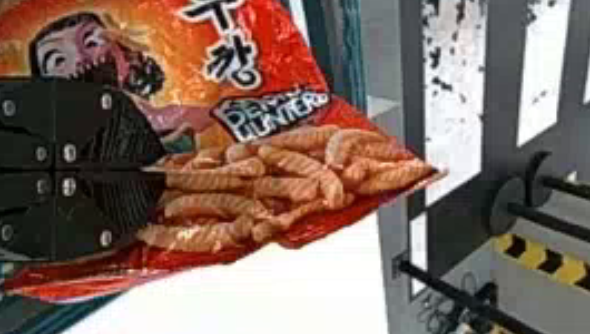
If you measured from the camera, would pixel (417,50) or pixel (225,268) be closer? -> Pixel (225,268).
How far away from the viewer does pixel (237,286) sit? Roughly is fine. -> 515 mm.
How far into the scene is pixel (528,45), counting from the camera? Roughly is fine. -> 2192 mm.
between pixel (355,257) and pixel (83,332) which is further from camera -> Pixel (355,257).
Compute the depth of pixel (419,321) in camera coordinates. Roughly is fine. -> 2298 mm.
I'm wondering how far pixel (355,257) is from pixel (528,45). Roughly is fine. -> 1991 mm.
